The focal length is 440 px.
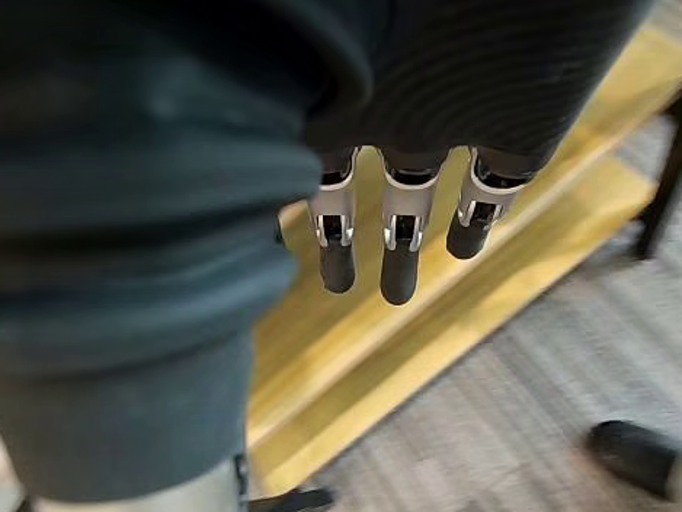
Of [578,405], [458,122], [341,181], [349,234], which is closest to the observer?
[458,122]

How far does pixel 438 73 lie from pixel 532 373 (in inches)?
21.79

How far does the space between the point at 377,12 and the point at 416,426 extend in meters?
0.588

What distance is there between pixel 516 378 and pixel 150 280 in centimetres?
57.4

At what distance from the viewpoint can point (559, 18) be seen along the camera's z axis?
0.056 meters

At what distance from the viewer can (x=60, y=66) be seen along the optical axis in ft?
0.119

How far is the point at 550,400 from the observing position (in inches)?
20.31

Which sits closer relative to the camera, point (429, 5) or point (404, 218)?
point (429, 5)

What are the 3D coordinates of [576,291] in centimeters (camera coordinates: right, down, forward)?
(30.4, 4.6, 54.9)

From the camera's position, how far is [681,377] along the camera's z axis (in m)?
0.467

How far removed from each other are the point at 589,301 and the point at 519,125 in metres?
0.548

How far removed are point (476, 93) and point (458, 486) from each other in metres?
0.568

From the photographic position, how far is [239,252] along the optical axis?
53 mm

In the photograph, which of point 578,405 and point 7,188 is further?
point 578,405

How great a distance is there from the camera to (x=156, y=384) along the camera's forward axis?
49mm

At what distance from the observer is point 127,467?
0.048 meters

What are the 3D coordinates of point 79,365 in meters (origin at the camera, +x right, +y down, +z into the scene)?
(-0.026, 0.011, 0.044)

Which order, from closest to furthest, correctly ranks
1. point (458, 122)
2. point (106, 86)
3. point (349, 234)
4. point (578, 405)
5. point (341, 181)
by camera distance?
point (106, 86), point (458, 122), point (341, 181), point (349, 234), point (578, 405)

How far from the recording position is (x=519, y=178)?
0.380 ft

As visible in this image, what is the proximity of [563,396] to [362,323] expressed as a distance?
33.1 cm

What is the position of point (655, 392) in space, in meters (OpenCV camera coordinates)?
(0.362, 0.156, 0.473)

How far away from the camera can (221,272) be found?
0.051 meters

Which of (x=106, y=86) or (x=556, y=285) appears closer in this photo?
(x=106, y=86)
